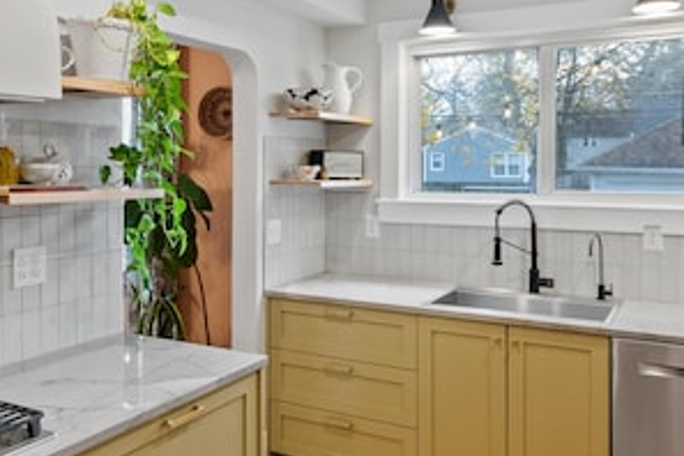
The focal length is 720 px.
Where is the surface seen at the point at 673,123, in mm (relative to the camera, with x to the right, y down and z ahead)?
(1483, -484, 3282)

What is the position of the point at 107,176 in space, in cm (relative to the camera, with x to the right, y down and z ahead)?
(-81, -18, 240)

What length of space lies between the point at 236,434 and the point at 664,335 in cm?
155

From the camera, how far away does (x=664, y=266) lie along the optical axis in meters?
3.22

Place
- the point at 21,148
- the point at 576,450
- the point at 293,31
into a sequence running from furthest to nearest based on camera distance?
the point at 293,31
the point at 576,450
the point at 21,148

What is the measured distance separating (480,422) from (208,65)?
2.35m

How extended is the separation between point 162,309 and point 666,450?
252cm

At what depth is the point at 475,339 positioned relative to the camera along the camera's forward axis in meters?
3.03

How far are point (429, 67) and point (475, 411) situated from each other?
1.76 metres

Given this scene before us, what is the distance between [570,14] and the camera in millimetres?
3309

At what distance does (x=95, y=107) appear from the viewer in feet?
7.82

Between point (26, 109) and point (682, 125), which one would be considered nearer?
point (26, 109)

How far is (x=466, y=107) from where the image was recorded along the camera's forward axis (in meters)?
3.74

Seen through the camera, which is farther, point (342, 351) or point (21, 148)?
point (342, 351)

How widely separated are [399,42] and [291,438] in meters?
2.06

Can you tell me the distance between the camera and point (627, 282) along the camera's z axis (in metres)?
3.29

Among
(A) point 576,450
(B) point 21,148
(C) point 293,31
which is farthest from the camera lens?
(C) point 293,31

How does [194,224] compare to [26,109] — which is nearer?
[26,109]

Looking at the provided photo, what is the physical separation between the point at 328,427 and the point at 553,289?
122cm

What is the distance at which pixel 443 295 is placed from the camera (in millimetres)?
3427

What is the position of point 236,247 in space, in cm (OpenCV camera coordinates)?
(-51, 8, 342)

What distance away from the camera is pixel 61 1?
2.20 metres

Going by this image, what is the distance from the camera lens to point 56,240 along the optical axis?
7.46 ft
